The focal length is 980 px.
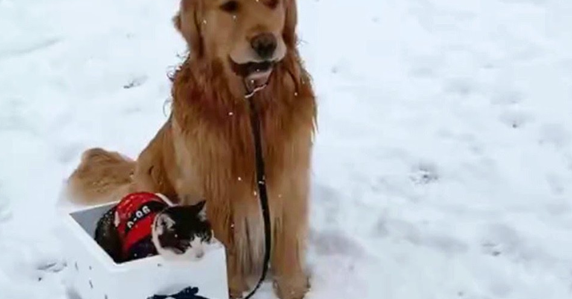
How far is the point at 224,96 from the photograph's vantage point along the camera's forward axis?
3.26 meters

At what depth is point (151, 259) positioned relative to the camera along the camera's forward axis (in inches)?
123

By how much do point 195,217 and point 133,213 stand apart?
0.80 ft

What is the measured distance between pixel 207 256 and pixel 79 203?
38.9 inches

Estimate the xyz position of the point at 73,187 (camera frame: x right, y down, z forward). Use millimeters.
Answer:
(-863, 154, 3993)

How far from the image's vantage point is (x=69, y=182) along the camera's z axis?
4.04 metres

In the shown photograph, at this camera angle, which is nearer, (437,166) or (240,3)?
(240,3)

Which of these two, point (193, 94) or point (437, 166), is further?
point (437, 166)

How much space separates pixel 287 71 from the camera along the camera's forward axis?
3.26m

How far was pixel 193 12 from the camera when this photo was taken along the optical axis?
3261 millimetres

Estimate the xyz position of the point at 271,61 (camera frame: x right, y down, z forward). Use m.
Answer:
(-0.04, -0.28, 3.11)

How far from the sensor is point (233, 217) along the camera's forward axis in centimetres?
344

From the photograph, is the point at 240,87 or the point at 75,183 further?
the point at 75,183

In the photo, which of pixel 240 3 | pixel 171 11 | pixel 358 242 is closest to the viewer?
pixel 240 3

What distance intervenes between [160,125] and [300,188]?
1591mm

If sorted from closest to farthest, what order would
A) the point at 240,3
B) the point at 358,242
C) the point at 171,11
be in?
the point at 240,3 < the point at 358,242 < the point at 171,11

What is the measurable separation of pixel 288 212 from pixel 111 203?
0.72 metres

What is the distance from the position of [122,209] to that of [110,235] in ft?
0.34

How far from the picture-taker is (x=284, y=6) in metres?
3.25

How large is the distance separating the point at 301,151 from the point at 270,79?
0.95ft

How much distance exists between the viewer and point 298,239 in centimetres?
352

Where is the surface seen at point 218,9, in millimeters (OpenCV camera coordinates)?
(-219, -451, 3168)

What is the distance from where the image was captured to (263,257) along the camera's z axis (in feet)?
11.7
